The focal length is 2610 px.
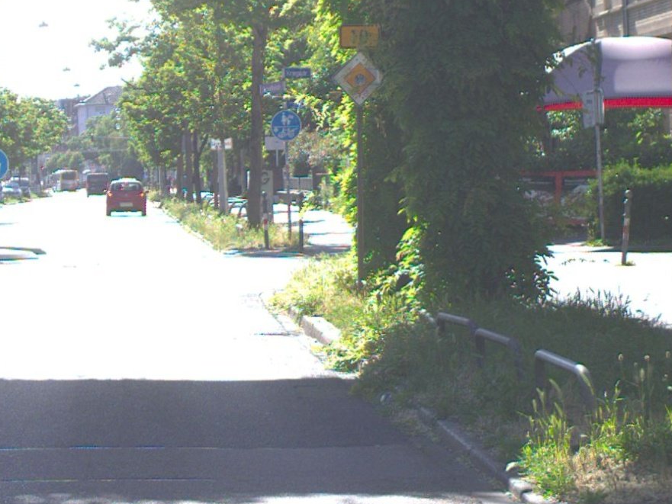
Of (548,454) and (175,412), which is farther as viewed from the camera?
(175,412)

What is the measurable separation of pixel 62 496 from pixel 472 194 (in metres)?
9.53

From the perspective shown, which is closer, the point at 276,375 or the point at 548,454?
the point at 548,454

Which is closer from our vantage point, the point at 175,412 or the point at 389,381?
the point at 175,412

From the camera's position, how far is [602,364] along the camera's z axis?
52.5 ft

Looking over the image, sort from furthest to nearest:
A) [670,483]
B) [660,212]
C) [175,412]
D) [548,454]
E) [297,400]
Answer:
[660,212] > [297,400] > [175,412] > [548,454] > [670,483]

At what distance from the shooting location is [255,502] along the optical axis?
1227 centimetres

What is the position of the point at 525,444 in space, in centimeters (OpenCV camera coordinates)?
(98, 99, 1367)

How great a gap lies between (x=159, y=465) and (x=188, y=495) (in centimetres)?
133

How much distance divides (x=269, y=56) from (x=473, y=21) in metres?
43.9

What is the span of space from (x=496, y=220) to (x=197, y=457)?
7.59 m

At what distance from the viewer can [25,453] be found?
14.5 m

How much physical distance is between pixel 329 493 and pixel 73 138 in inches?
1304

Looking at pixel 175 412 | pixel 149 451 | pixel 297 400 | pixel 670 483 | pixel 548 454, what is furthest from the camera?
pixel 297 400

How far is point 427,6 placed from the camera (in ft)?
71.5

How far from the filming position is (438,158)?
859 inches

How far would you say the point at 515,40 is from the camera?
21451mm

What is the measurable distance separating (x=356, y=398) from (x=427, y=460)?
4.10 m

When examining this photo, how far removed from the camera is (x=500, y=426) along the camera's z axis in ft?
48.1

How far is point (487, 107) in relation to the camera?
21.6 m

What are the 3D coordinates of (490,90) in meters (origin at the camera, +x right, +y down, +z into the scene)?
(1.26, -1.31, 21.50)

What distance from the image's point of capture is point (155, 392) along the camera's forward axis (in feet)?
61.4

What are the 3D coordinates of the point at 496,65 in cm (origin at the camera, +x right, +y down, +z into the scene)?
(131, -151, 2141)
